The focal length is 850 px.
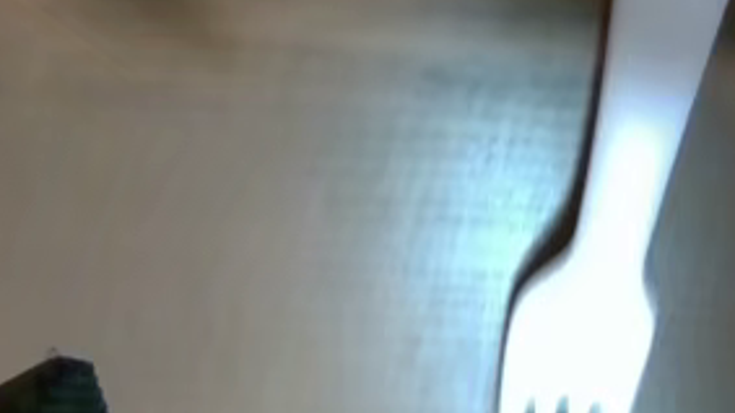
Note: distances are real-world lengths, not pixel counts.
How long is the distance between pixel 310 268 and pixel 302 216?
10mm

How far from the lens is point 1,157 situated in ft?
0.51

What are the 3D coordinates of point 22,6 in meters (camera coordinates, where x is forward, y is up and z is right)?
(0.143, 0.033, -0.056)

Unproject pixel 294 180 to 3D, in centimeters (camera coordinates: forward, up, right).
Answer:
(14.9, 0.5, -1.2)

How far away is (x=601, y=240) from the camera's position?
0.471 ft

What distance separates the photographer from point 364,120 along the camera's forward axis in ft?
0.47

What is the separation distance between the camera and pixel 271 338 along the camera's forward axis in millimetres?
165

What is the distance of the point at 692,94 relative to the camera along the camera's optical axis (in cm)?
13.1

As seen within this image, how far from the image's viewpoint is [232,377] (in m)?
0.17

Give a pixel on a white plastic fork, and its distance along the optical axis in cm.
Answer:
(671, 53), 12.9 cm

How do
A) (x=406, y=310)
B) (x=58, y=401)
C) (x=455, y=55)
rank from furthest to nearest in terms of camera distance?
1. (x=406, y=310)
2. (x=455, y=55)
3. (x=58, y=401)

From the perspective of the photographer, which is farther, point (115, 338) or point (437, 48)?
point (115, 338)

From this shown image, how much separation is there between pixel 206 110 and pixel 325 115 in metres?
0.02

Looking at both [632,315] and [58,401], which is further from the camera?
[632,315]

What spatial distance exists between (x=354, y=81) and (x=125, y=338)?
0.07 metres

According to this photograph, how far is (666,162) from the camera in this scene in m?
0.14

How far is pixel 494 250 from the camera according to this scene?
150 millimetres

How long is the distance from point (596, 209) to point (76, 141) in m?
0.09
